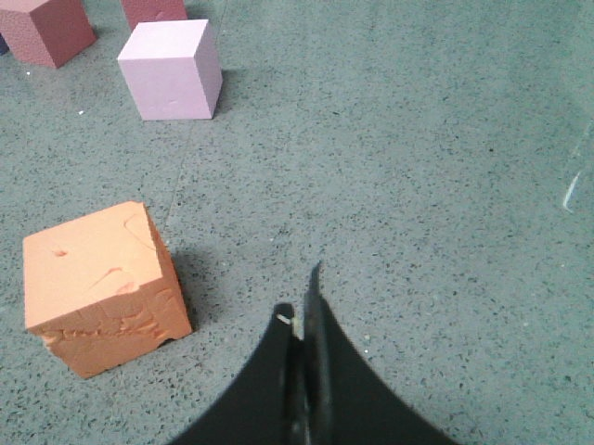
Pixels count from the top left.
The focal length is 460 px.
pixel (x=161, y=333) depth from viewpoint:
25.1 cm
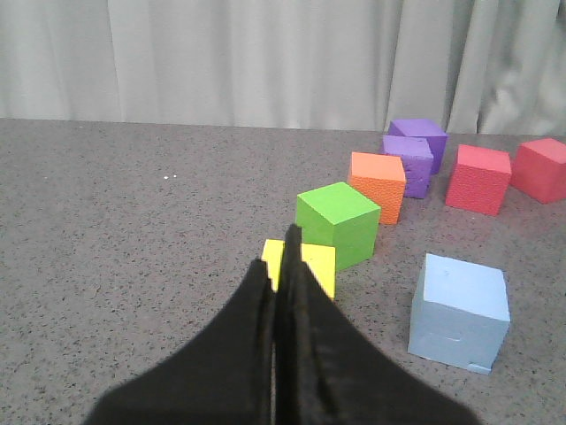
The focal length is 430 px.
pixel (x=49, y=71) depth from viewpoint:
69.2 cm
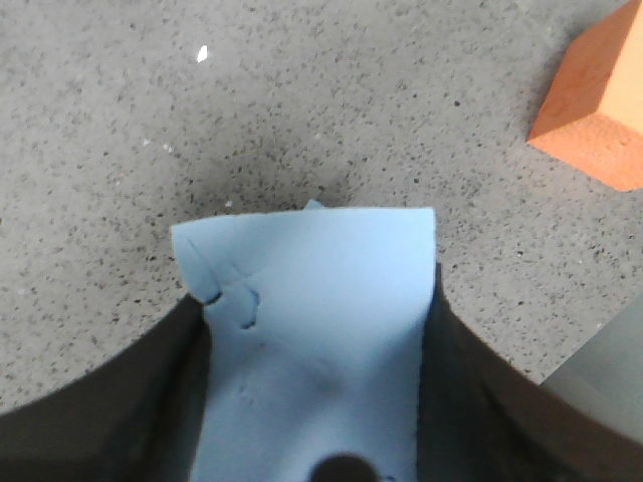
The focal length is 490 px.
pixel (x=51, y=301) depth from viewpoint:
23.9 cm
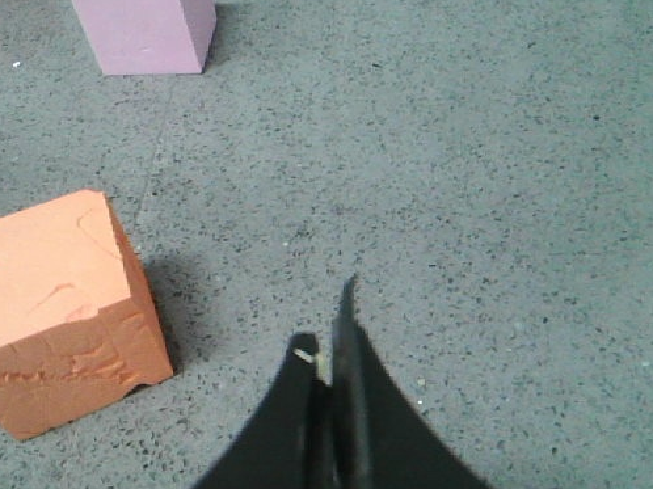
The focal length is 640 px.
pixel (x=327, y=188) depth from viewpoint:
32.6 cm
